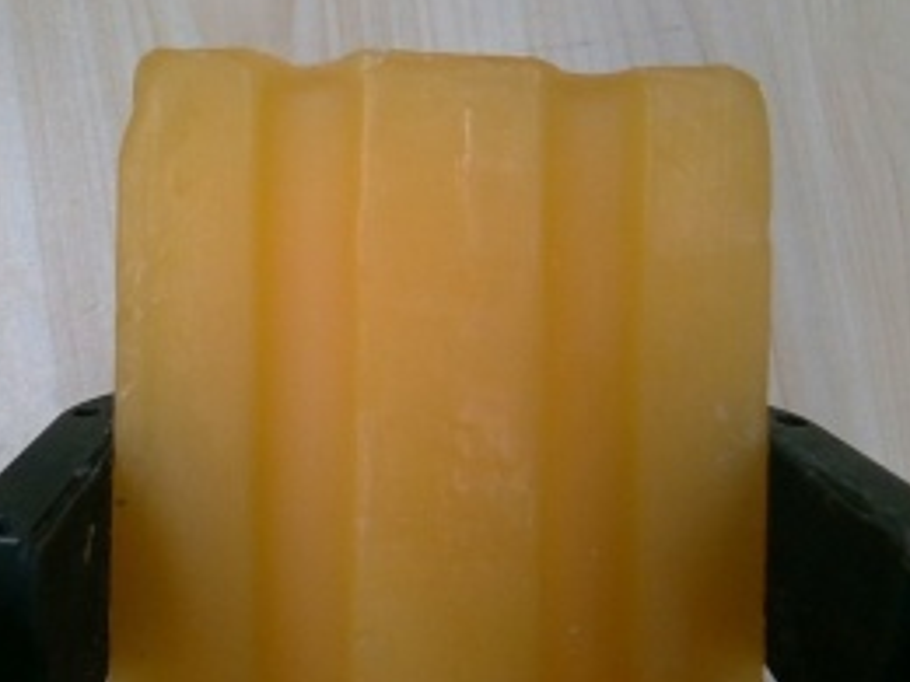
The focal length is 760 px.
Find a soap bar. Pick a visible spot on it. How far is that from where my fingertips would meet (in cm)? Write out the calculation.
Where the fingertips would meet: at (409, 421), depth ~ 11.2 cm
Soap bar: at (439, 477), depth ~ 7.3 cm
Ahead = object depth - fingertip depth = 7.3 - 11.2 = -3.9 cm
Right of the fingertips ~ 0.0 cm
Down from the fingertips ~ 0.3 cm
Straight-line distance = sqrt(ahead**2 + right**2 + down**2) = sqrt((-3.9)**2 + 0.0**2 + 0.3**2) = 3.9 cm
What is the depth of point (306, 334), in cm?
7.5
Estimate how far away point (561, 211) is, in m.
0.07
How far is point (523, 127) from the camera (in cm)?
7.4
